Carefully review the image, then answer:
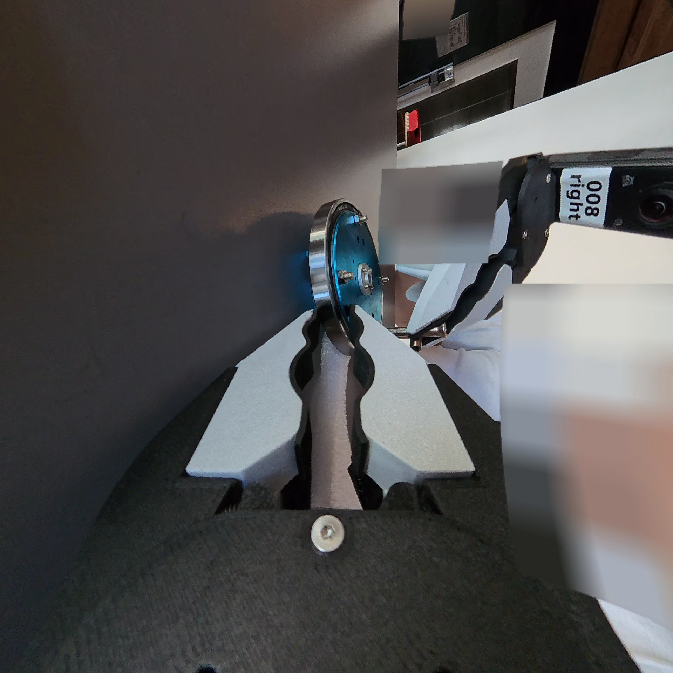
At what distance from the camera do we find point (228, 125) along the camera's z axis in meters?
0.116

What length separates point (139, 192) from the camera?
8.2 centimetres

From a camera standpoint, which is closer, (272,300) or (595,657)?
(595,657)

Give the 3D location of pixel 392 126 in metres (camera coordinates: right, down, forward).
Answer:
(0.085, -0.317, 0.425)

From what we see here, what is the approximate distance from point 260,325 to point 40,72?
0.089 m

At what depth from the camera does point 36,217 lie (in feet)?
0.203

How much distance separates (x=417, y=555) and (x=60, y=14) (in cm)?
14.2

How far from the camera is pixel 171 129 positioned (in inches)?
3.67

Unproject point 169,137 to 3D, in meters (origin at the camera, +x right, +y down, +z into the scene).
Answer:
(-0.054, -0.065, 0.092)

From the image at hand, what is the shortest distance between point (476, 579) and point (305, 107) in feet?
0.762

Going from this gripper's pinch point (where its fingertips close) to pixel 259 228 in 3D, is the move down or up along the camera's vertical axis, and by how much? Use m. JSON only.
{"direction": "up", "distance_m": 0.035}

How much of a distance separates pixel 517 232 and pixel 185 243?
0.663ft

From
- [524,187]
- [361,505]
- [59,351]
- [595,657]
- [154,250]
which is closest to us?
[595,657]

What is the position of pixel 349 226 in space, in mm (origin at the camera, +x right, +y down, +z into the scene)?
(8, -65, 167)

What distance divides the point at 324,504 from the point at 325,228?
0.150 meters

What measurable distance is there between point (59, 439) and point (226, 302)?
2.42 inches

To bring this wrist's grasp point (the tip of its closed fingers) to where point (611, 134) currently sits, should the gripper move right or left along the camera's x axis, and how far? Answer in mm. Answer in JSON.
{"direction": "right", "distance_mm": 2174}

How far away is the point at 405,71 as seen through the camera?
13.883 feet

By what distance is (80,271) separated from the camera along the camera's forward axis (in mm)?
68

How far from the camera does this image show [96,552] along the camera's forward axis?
0.168ft

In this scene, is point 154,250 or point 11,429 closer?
point 11,429

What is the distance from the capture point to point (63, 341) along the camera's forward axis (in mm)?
64

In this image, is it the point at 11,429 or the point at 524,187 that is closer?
the point at 11,429

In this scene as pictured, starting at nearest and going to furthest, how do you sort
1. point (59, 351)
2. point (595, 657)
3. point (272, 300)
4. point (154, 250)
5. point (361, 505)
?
1. point (595, 657)
2. point (59, 351)
3. point (154, 250)
4. point (272, 300)
5. point (361, 505)

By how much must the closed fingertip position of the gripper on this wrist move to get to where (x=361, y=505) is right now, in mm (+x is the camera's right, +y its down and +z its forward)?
(18, 136, 51)

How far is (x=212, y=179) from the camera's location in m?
0.107

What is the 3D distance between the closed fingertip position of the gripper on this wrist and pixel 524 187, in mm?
145
